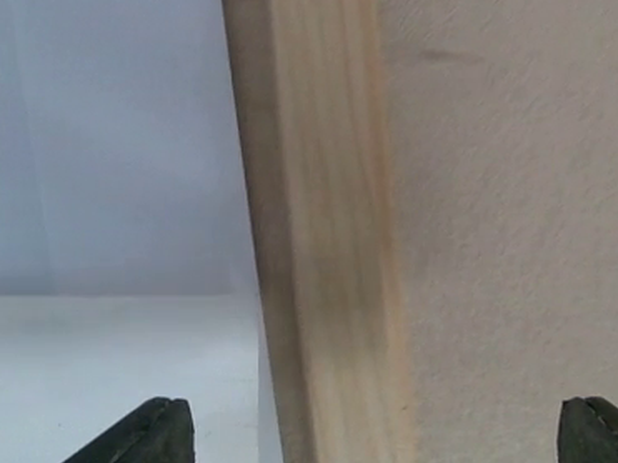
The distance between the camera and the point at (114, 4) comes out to 122 mm.
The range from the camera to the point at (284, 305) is 131 mm.
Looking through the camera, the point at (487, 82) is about 132 mm away.
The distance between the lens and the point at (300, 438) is 134 mm.
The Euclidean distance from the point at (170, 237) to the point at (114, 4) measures 44 mm.
